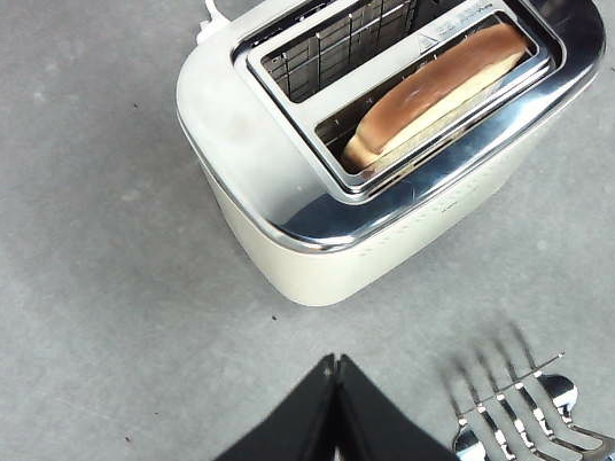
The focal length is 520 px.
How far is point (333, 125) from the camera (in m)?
0.304
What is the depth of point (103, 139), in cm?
48.1
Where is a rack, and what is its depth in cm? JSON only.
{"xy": [522, 404], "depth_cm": 43.3}
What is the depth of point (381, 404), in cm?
10.1
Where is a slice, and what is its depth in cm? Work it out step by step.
Pixel: (442, 100)
Opposite edges: (344, 153), (519, 33)
Apparent span = √((519 − 344)² + (153 − 33)²) = 212 px
True span ≈ 11.0 cm
Depth = focal length × true span ÷ apparent span = 520 × 11.0 ÷ 212 = 27.0 cm
